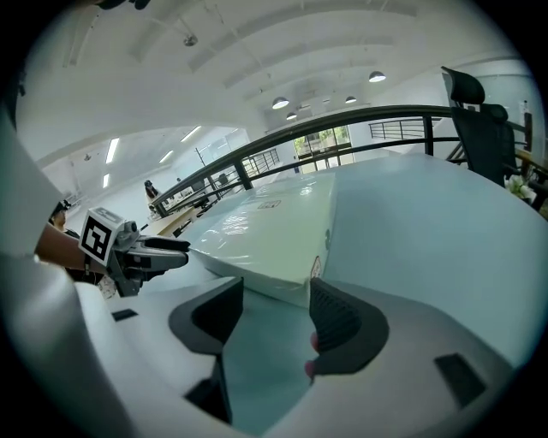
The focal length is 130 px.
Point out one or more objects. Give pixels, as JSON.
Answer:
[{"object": "black office chair", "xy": [485, 128]}]

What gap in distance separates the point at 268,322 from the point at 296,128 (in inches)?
35.12

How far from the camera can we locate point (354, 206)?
28.5cm

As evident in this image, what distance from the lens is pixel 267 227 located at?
0.160 meters

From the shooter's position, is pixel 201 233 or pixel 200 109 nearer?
pixel 201 233

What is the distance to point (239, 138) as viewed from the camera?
479.5cm

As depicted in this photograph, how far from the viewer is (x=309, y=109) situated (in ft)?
17.659

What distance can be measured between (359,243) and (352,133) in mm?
9054

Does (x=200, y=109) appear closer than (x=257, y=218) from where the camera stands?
No

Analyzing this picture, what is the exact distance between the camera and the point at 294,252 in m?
0.123

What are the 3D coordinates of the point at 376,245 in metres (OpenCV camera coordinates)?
(0.169, 0.050, 0.175)

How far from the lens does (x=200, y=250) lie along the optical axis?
15.7cm

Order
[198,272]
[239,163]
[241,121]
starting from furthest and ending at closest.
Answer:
1. [241,121]
2. [239,163]
3. [198,272]

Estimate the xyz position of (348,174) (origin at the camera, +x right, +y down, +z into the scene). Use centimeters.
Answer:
(30.9, -16.5, 47.1)

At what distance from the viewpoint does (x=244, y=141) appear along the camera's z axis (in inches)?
191.53

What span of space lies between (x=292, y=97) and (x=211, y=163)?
6674mm

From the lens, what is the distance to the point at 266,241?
0.467 ft

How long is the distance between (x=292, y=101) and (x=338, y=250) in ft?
24.534
